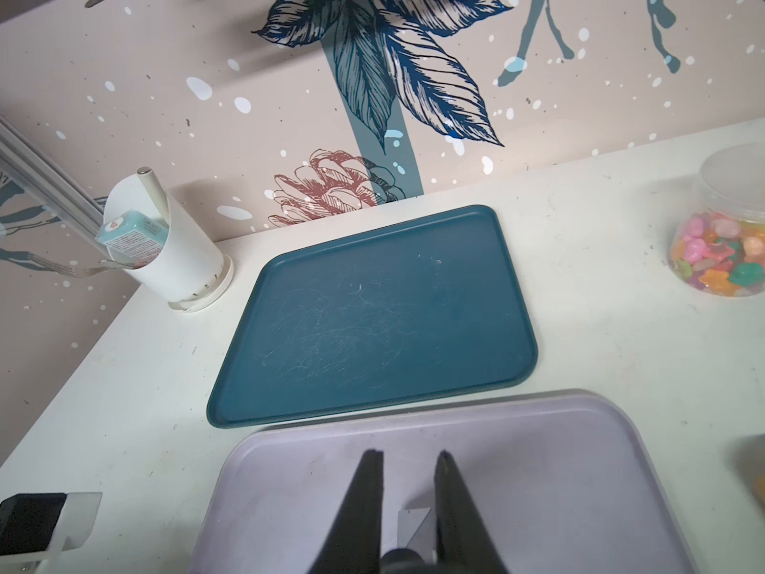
At its longest, the bare dark blue tray measures roughly 384 millimetres.
Between the bare dark blue tray and the shiny metal cutter, the one that lies farther from the camera is the bare dark blue tray.
